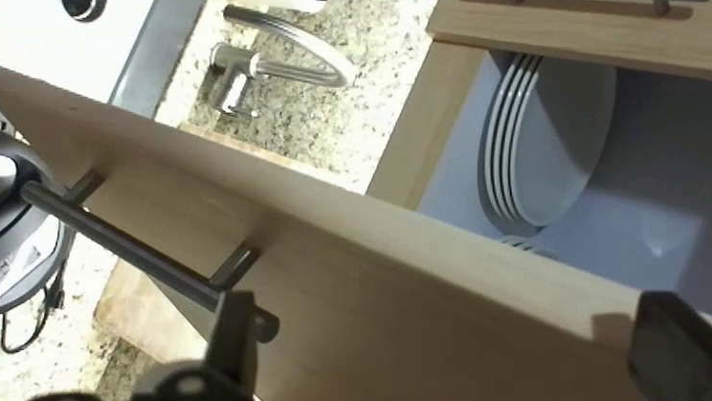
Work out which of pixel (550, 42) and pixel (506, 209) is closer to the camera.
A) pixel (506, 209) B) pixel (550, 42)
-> B
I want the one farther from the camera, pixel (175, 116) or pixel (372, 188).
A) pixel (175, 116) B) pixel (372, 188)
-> A
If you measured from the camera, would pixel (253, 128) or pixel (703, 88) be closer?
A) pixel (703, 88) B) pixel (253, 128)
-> A
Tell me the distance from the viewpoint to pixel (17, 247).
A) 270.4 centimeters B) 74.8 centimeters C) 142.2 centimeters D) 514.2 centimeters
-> B
